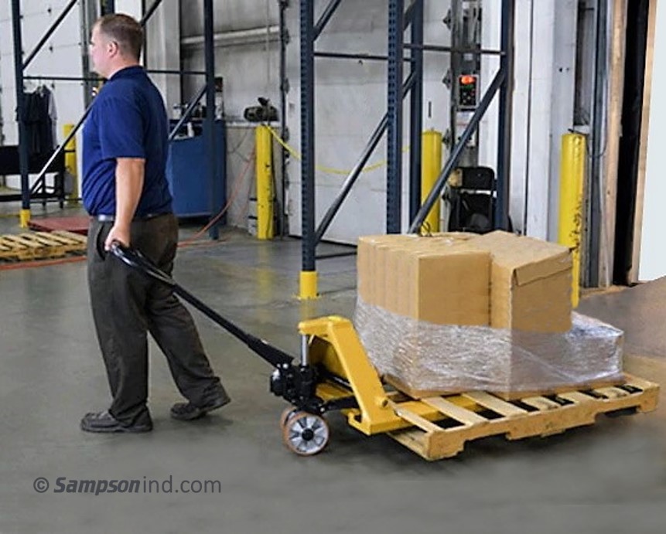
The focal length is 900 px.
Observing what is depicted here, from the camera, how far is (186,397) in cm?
442

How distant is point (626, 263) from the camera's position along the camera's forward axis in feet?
25.8

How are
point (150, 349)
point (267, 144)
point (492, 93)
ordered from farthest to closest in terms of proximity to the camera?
point (267, 144), point (492, 93), point (150, 349)

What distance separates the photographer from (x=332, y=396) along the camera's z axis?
4.11 meters

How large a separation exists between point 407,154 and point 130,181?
557cm

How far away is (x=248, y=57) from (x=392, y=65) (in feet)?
17.9

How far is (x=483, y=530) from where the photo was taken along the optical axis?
10.8 ft

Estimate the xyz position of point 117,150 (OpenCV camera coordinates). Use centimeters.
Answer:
(-92, -50, 388)

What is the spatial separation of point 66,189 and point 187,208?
366 cm

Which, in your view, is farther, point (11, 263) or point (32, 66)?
point (32, 66)

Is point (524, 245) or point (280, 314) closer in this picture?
point (524, 245)

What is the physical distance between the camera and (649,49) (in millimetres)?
7504

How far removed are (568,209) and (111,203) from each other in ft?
13.7

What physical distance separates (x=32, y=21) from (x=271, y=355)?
13.4 m

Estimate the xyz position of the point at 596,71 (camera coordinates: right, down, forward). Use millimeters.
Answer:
(2153, -1597, 7375)

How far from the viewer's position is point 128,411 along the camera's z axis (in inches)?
167

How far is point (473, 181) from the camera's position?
770 cm

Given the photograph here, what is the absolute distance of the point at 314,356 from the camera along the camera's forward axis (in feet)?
14.2

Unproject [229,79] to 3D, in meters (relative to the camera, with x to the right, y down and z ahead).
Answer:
(-1.34, -2.42, 11.68)

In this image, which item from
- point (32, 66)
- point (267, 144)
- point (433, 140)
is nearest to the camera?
point (433, 140)

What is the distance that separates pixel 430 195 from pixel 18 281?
3.76m

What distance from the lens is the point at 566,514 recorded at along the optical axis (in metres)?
3.40
